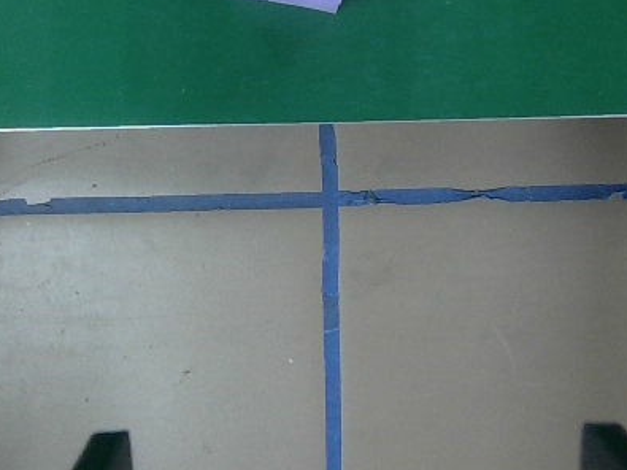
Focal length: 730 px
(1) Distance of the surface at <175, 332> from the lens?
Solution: 0.479 m.
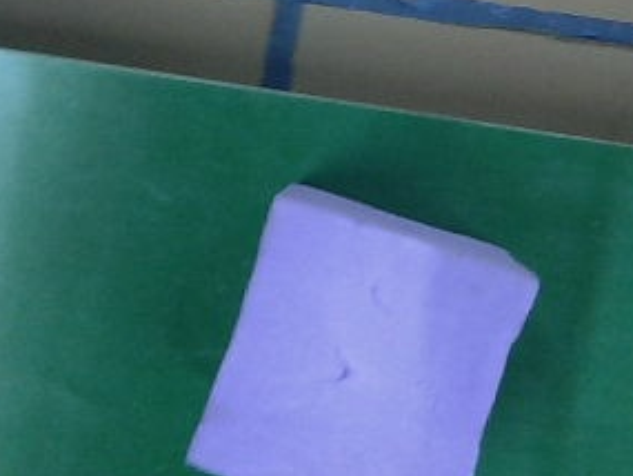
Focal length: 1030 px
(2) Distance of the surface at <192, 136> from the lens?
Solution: 0.278 m.
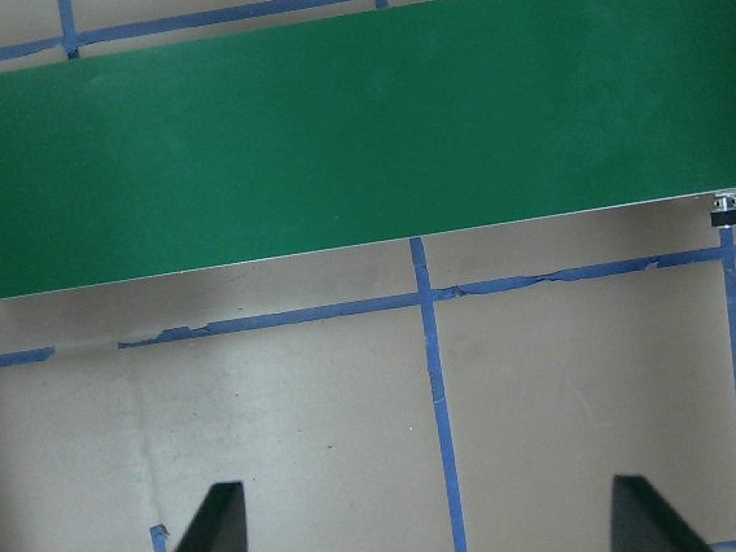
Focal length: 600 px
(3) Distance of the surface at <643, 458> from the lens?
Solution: 0.483 m.
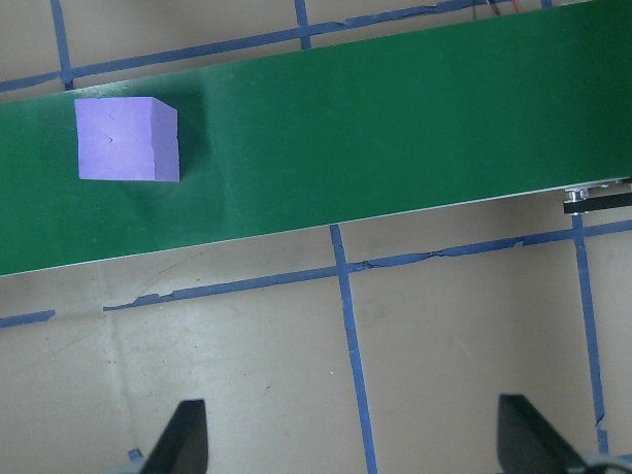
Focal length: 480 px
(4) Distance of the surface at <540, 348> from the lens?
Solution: 0.490 m.
